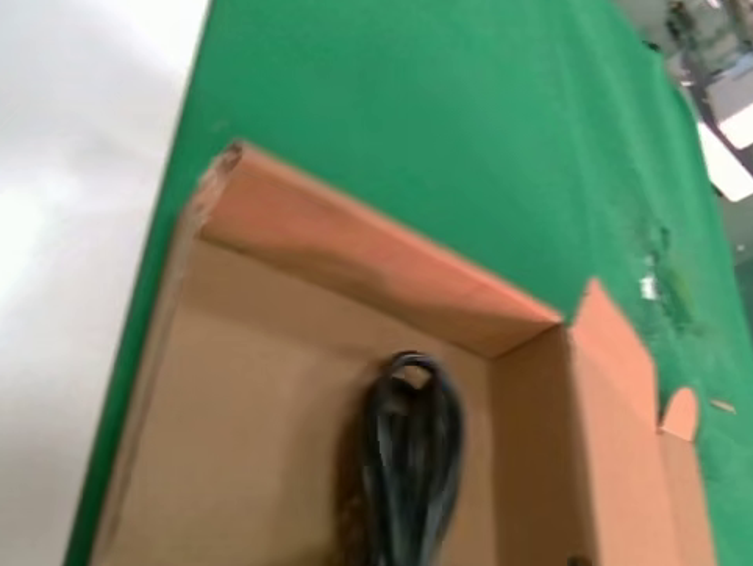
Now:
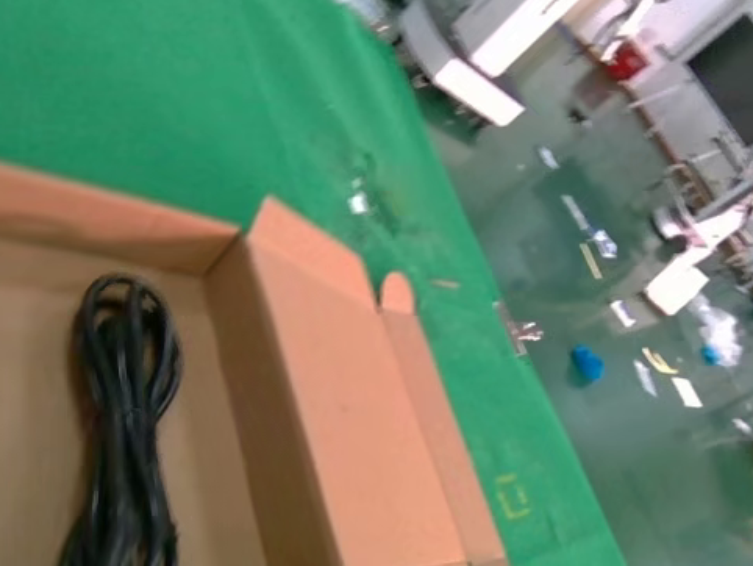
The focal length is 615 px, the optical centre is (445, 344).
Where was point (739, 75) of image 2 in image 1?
out of view
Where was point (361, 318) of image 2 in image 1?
[645, 439]
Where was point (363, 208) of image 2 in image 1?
[652, 294]
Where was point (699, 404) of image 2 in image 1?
out of view
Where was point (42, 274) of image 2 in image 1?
[329, 329]
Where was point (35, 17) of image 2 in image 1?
[379, 15]
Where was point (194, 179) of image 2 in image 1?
[497, 229]
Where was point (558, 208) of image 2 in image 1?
out of view
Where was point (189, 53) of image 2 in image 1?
[512, 80]
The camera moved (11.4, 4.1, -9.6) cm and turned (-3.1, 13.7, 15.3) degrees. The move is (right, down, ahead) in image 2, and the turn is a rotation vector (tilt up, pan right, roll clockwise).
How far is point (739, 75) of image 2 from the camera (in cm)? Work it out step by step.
In image 1: out of view, so can't triangulate
Depth ≈ 644.9 cm
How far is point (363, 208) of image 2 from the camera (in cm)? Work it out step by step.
In image 1: (652, 294)
Lens distortion: small
Without the rotation = (652, 294) rotated by (3.1, -13.7, -15.3) degrees = (477, 232)
Shift in x = 477 - 363 = 114 px
Pixels from centre = 477 - 445 = 32 px
Depth = (focal length × move right - pixels from centre × move ahead) / shift = (615 × 11.4 - 32 × (-9.6)) / 114 = (7011 - (-307.2)) / 114 = 7318.2 / 114 = 64.2 cm
